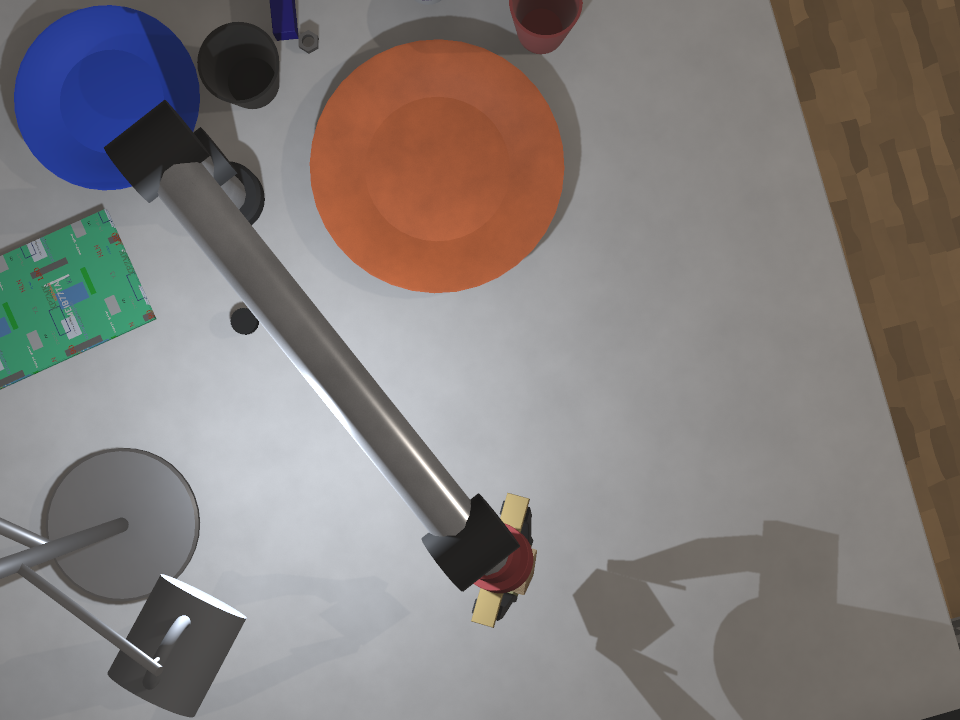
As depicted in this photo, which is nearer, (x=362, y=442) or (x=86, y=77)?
(x=362, y=442)

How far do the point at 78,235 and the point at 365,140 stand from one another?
1.005 ft

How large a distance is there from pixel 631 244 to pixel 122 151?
1.965 feet

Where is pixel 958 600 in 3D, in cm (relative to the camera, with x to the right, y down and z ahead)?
(70.5, 35.4, 212.0)

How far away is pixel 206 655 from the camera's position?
1119 mm

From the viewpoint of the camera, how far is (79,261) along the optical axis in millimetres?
1458

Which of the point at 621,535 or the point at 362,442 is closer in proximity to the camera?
the point at 362,442

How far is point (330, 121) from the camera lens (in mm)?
1452

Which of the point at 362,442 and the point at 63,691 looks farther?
the point at 63,691

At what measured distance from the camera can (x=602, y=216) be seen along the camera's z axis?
57.82 inches

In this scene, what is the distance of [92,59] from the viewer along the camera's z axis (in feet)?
4.819

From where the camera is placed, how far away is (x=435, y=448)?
4.800 feet

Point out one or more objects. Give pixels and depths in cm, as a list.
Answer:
- cup [240, 65]: 146.9 cm

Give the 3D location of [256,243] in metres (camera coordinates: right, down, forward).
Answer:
(-0.164, -0.086, 1.059)

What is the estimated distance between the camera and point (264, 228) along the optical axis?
146.9cm

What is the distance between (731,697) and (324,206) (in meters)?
0.644

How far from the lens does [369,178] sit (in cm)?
146.6

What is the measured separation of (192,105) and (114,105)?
8.5cm
